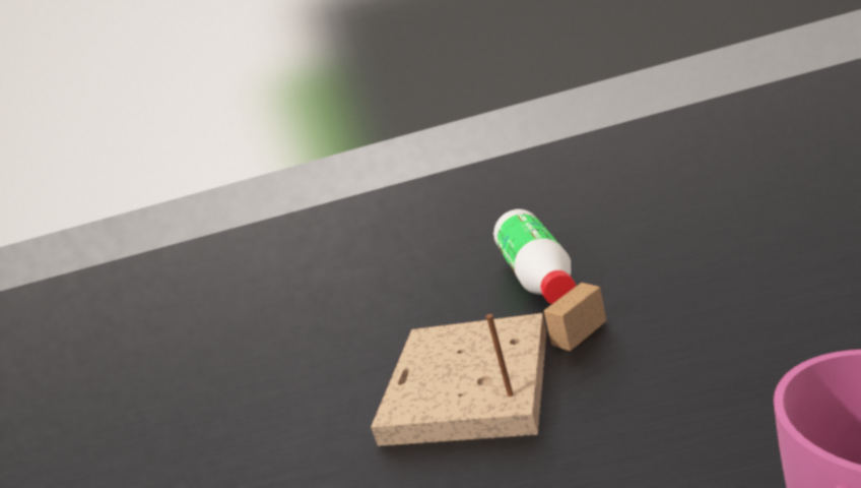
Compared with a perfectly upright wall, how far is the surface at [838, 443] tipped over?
5°

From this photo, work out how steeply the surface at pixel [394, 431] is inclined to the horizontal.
90°

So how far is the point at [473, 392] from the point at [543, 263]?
0.16 m

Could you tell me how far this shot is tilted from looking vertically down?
68°

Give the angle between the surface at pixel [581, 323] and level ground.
90°

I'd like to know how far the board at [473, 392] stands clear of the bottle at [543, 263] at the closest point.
0.02 m

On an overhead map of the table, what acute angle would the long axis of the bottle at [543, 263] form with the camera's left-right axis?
83°

